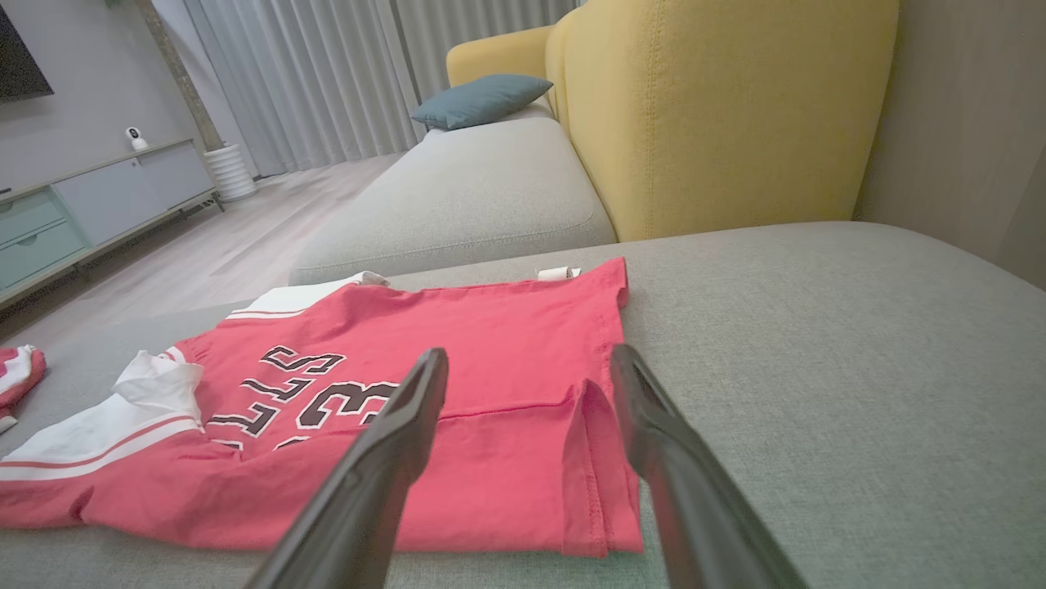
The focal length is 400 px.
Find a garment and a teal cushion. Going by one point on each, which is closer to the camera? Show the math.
Garment: pixel (284, 379), depth: about 30.7 cm
Teal cushion: pixel (480, 101), depth: about 155.7 cm
Comparison: 30.7 < 155.7
Closer to the camera: garment
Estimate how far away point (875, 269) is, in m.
0.324
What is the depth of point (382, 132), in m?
3.509
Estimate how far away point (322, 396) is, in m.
0.285
